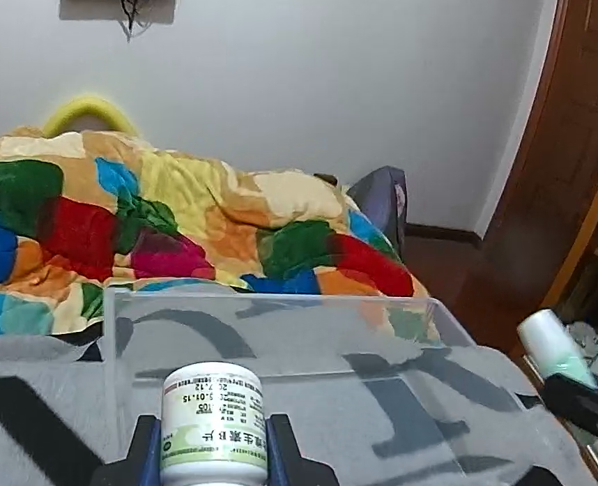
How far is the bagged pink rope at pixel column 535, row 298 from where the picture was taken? I can't see the bagged pink rope here.
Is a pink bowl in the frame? no
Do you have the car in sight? no
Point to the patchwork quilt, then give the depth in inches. column 146, row 233, 28.1 inches
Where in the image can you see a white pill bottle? column 214, row 457
